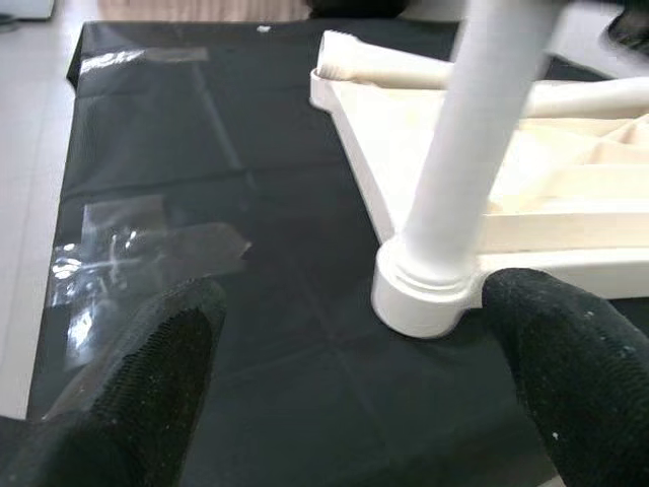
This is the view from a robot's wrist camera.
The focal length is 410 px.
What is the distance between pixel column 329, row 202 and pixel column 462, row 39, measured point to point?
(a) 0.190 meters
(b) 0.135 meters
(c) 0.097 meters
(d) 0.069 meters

a

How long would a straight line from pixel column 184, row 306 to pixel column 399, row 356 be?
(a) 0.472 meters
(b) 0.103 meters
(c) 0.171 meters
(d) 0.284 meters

c

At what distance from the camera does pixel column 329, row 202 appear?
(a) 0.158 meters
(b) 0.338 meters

b

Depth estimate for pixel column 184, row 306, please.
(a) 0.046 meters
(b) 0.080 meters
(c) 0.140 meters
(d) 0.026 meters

b

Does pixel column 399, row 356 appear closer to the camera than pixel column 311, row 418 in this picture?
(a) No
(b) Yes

a

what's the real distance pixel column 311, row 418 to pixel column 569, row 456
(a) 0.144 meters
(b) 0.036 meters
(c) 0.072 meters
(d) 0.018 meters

a

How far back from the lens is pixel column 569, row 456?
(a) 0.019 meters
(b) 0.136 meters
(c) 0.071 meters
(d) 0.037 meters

c

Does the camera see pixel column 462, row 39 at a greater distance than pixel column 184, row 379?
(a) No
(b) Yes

b

